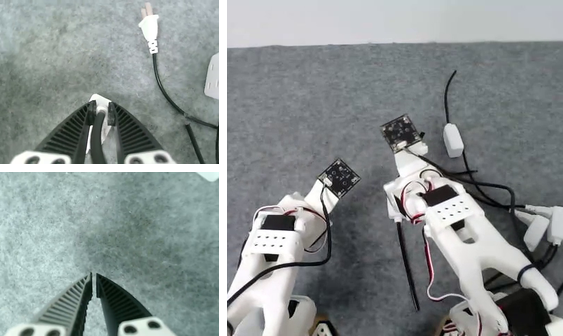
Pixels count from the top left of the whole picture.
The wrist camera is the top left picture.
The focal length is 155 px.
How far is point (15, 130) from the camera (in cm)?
16.4
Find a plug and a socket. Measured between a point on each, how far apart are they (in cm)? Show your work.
Plug: at (149, 30), depth ≈ 16.6 cm
Socket: at (212, 77), depth ≈ 15.7 cm
Gap in the image plane ≈ 7.9 cm
Depth gap = 16.6 - 15.7 = 0.9 cm
Distance = sqrt(gap in the image plane^2 + depth gap^2) = sqrt(7.9^2 + 0.9^2) = 8.0 cm
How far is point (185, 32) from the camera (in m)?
0.178
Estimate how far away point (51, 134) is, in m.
0.090
